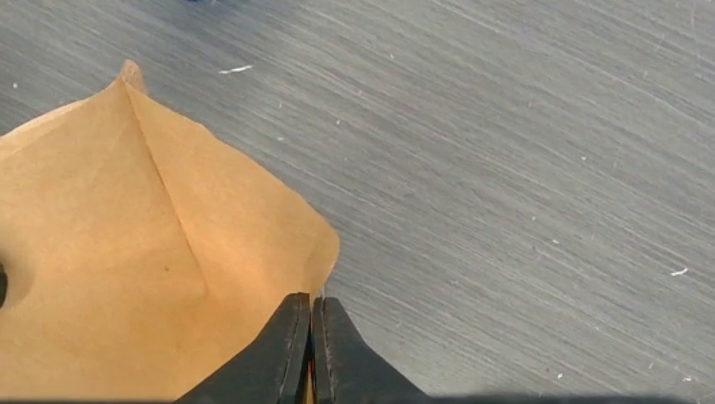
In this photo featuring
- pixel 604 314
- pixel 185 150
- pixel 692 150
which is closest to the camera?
pixel 185 150

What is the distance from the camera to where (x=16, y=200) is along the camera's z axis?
0.131 metres

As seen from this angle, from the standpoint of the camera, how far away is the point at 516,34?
0.443 meters

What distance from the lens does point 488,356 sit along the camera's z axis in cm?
39.4

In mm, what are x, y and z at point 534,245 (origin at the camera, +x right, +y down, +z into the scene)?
(122, 31, 411)

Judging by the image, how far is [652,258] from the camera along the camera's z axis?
0.415 m

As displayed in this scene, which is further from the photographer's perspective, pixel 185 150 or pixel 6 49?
pixel 6 49

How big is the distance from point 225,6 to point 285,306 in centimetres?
35.4

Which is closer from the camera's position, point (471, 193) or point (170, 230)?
point (170, 230)

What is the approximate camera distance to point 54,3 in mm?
424

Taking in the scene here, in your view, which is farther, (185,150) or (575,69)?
(575,69)

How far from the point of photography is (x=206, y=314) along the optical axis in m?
0.157

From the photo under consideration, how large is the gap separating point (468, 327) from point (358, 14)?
238 mm

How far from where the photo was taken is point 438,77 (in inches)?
17.00

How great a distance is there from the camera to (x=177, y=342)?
6.19 inches

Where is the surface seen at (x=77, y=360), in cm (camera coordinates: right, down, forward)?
(-7.6, 4.3, 15.2)

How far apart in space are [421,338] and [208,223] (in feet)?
0.900

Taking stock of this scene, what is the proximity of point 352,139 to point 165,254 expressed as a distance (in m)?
0.278

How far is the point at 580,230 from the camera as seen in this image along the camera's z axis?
416 millimetres

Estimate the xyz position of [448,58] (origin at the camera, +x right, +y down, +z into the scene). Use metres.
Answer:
(0.065, -0.103, 0.435)

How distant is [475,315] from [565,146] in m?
0.138

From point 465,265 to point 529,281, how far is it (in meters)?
0.045

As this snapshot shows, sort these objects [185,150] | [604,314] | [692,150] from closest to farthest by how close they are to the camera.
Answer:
[185,150]
[604,314]
[692,150]
